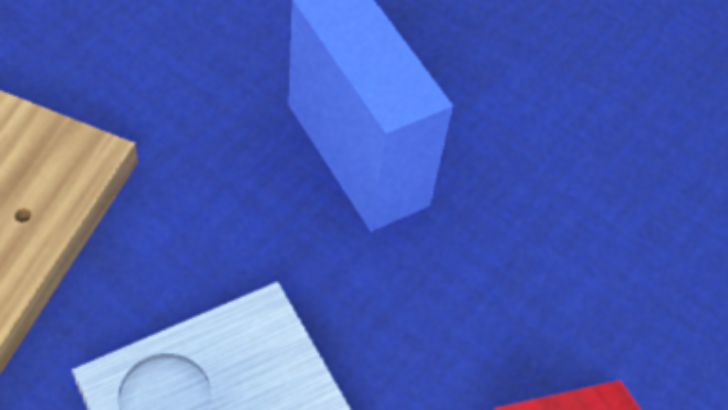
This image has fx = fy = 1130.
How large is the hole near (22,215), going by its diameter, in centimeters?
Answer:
~0.6cm
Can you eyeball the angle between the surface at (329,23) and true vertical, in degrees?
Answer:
~90 degrees
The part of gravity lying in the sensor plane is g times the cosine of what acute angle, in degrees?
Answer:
~56 degrees
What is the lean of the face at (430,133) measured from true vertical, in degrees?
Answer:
~0 degrees
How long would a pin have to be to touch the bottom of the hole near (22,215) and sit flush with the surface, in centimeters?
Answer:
~0.6cm
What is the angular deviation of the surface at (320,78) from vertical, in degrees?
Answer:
~0 degrees
